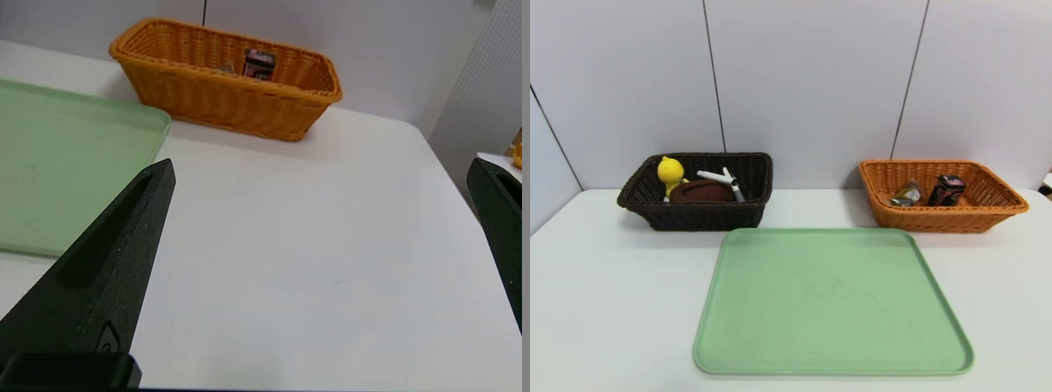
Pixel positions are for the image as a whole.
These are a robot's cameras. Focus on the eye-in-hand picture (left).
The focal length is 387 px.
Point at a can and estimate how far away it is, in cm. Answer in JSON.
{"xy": [259, 64], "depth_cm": 52.3}
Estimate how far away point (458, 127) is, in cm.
148.7
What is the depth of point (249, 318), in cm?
29.1
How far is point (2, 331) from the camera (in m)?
0.067
